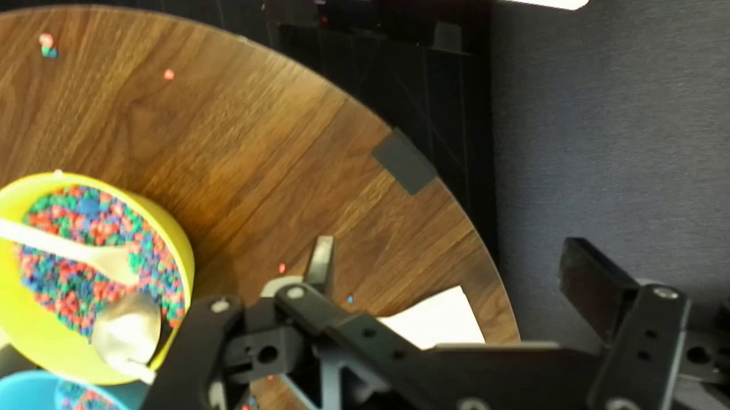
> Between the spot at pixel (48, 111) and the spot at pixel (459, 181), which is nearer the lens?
The spot at pixel (48, 111) sits closer.
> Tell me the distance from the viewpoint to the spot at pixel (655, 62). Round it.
Around 34 in.
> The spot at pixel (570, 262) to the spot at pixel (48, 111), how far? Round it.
It comes to 16 in.
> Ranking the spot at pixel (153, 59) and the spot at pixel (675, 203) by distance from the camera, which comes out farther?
The more distant is the spot at pixel (675, 203).
